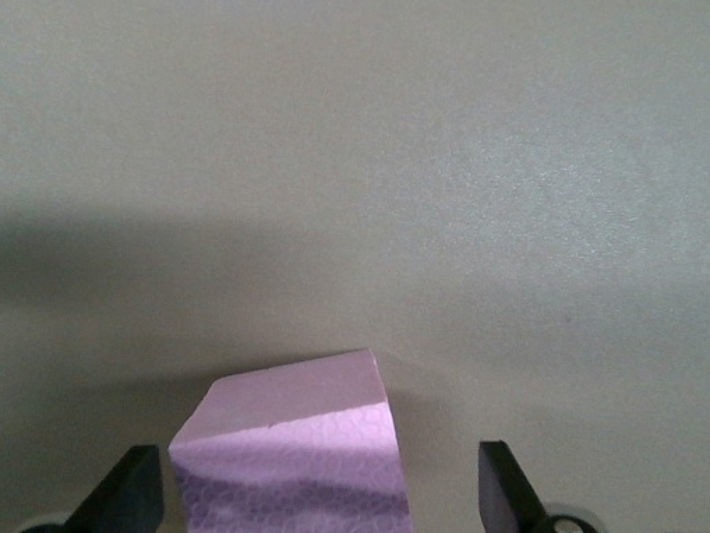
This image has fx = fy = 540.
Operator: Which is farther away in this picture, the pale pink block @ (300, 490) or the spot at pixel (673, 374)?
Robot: The spot at pixel (673, 374)
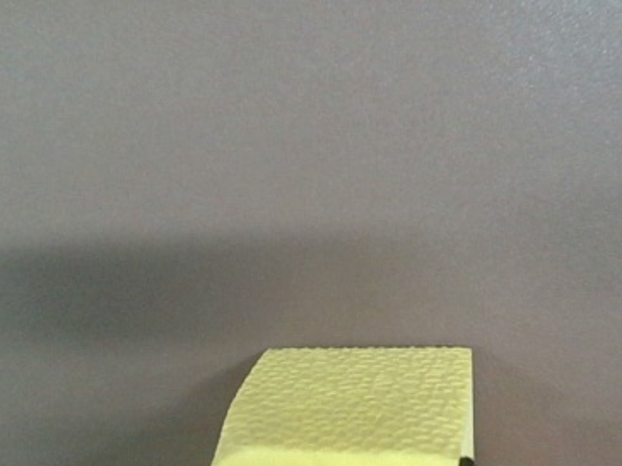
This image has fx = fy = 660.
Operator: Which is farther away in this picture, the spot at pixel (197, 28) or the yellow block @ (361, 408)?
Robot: The spot at pixel (197, 28)
